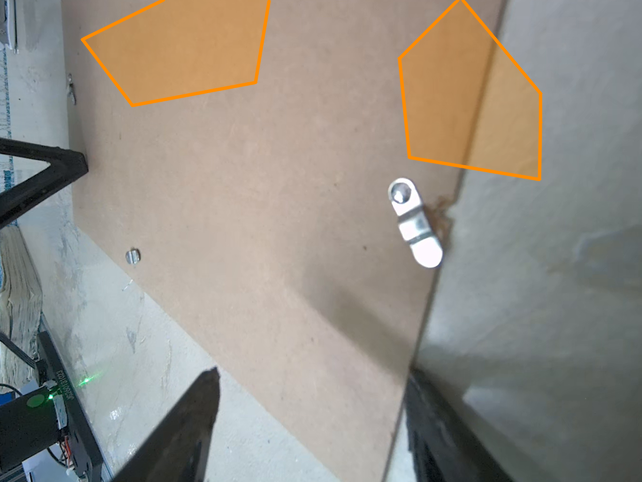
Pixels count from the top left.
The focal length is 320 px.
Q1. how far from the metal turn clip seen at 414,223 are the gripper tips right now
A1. 0.055 m

